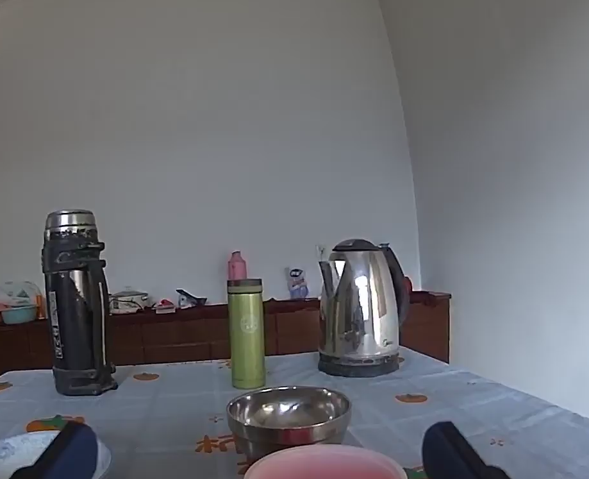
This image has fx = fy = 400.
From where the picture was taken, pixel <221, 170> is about 2.8 metres away.
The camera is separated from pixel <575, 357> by 1.5 metres.
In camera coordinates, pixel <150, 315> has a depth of 2.3 metres.
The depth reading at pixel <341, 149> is 3.0 metres.
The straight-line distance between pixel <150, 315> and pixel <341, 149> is 1.8 metres.
